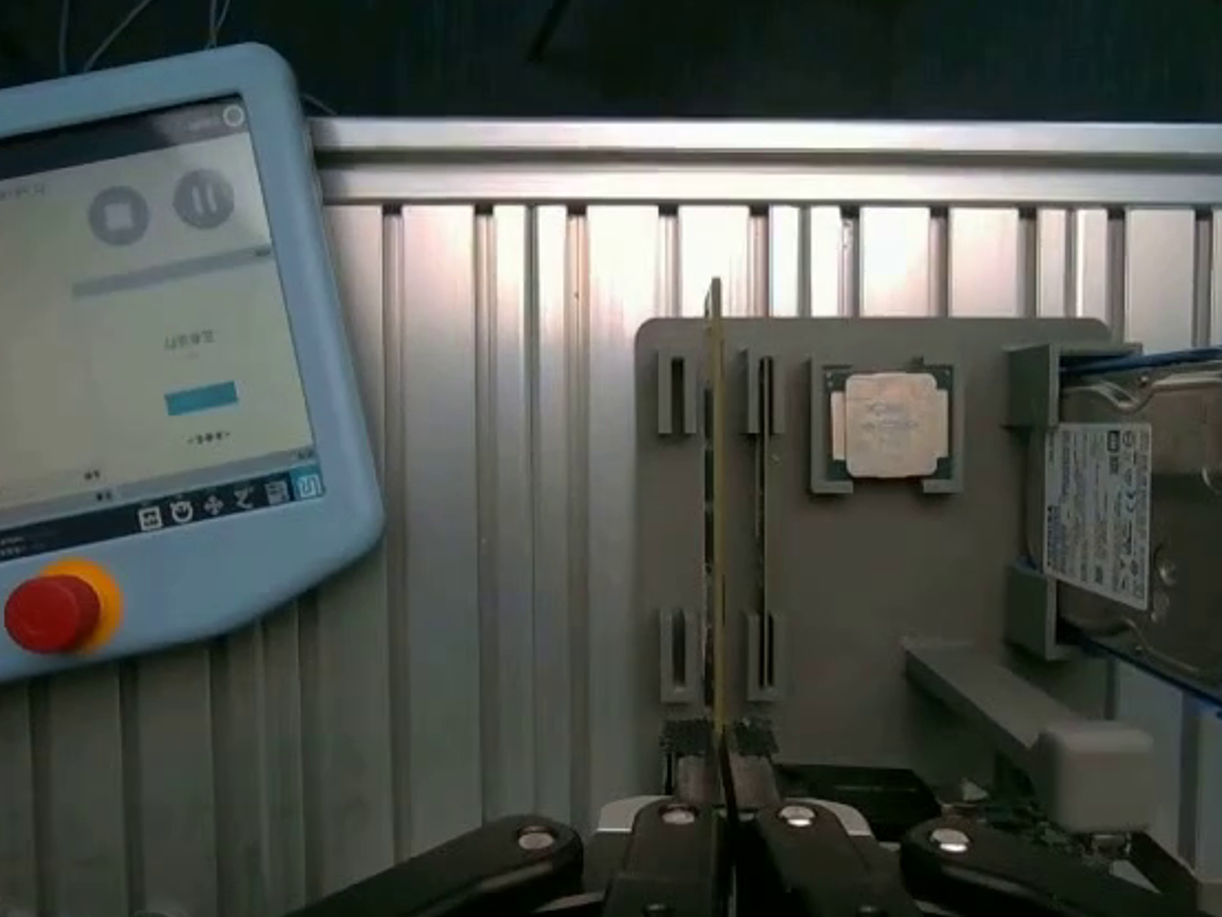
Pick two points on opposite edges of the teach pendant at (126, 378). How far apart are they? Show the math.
Real span: about 22.7 cm
Endpoints: (70, 78), (176, 643)
Span in the image = sqrt((176 - 70)^2 + (643 - 78)^2) = 575 px
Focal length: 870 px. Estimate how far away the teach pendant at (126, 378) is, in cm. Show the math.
Depth = focal length * real span / span in the image = 870 * 22.7 / 575 = 34.3 cm
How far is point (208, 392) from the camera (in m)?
0.345
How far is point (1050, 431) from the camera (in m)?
0.352
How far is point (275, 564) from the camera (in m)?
0.342
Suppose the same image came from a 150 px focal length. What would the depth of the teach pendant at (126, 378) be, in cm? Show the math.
Depth = focal length * real span / span in the image = 150 * 22.7 / 575 = 5.9 cm
